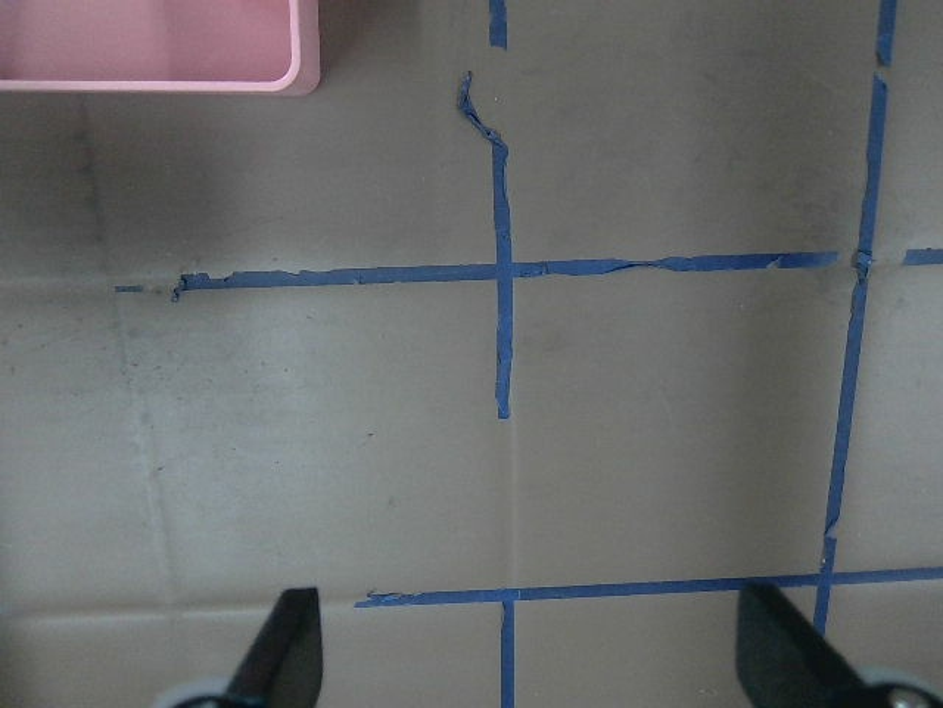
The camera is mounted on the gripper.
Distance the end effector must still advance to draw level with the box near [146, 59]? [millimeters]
Roughly 265 millimeters
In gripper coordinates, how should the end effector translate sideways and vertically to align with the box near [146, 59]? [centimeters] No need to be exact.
Left by 21 centimeters, up by 21 centimeters
